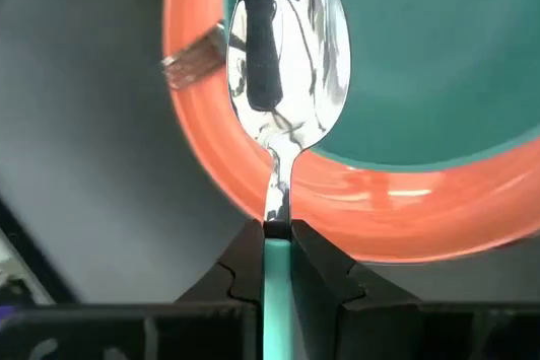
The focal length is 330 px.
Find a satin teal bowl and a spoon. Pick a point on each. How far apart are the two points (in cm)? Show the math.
Satin teal bowl: at (460, 91), depth ≈ 14.2 cm
Spoon: at (288, 50), depth ≈ 9.7 cm
Difference in the image plane ≈ 8.1 cm
Depth difference = 14.2 - 9.7 = 4.5 cm
Distance = sqrt(difference in the image plane^2 + depth difference^2) = sqrt(8.1^2 + 4.5^2) = 9.3 cm
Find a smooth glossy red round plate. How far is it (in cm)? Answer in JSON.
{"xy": [442, 214], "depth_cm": 17.9}
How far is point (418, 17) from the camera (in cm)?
16.2
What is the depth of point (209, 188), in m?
0.278
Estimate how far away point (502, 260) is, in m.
0.187
